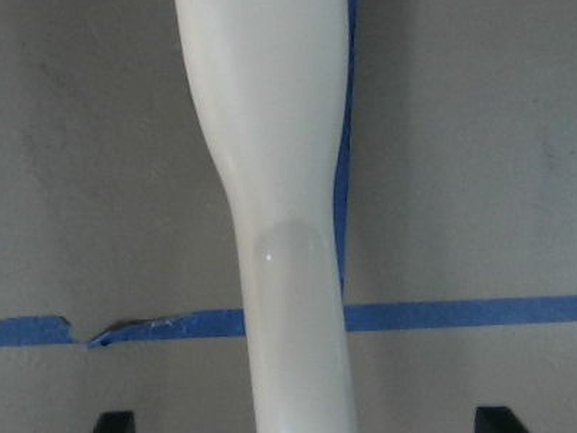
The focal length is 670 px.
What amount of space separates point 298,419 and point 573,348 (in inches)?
5.14

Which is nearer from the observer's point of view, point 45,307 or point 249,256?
point 249,256

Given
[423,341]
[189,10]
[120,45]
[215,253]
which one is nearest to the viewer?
[189,10]

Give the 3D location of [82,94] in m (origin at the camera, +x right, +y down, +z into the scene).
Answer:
(-0.060, -0.036, 0.191)

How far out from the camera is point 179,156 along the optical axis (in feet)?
0.659

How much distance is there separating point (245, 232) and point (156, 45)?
7.0cm

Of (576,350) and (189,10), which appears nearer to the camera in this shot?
(189,10)

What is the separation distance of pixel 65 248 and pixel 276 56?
0.100 metres

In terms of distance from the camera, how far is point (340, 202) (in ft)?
0.700

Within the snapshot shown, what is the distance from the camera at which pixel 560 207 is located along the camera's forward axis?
0.744 ft

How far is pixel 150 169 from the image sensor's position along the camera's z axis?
20.1 centimetres

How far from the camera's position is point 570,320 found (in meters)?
0.240

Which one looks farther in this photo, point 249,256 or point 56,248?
point 56,248

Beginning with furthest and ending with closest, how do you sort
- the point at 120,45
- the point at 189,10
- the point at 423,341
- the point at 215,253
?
the point at 423,341 → the point at 215,253 → the point at 120,45 → the point at 189,10

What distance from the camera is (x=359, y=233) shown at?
217mm

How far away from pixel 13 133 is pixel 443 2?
0.133 metres

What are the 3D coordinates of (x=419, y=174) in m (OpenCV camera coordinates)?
(0.042, -0.013, 0.215)

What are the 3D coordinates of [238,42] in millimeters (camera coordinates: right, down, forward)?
(-11, -37, 142)

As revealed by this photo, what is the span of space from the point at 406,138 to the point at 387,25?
0.035 meters

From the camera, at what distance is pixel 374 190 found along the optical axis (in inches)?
8.43

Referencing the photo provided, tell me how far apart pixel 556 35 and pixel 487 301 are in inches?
3.52

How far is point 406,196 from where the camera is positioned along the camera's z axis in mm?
216

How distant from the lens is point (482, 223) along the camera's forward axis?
224 millimetres
